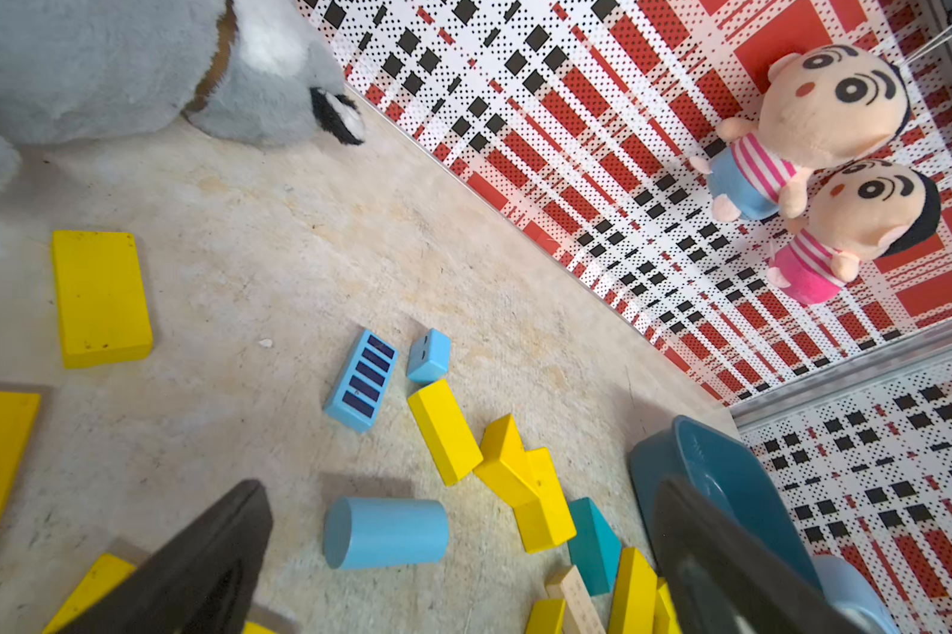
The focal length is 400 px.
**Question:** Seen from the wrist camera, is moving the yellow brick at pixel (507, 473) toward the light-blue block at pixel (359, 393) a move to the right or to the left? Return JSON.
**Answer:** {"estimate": "left"}

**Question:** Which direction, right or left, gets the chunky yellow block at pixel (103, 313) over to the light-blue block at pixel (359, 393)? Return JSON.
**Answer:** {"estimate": "right"}

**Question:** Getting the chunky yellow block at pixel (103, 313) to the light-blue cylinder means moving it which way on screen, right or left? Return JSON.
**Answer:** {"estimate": "right"}

